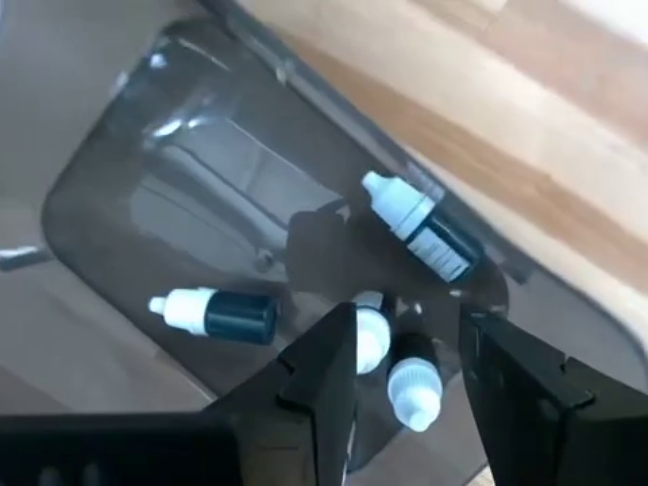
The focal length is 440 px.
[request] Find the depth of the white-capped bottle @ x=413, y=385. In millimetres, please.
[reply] Around 135 mm.
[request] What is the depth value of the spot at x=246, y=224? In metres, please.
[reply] Looks like 0.181 m.
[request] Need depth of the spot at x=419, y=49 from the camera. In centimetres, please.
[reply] The camera is 15.7 cm from the spot at x=419, y=49.
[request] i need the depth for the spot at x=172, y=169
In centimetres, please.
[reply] 18.4 cm or so.
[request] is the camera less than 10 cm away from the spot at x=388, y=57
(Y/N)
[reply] N
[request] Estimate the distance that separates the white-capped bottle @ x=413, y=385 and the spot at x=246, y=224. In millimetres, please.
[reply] 91 mm or so.
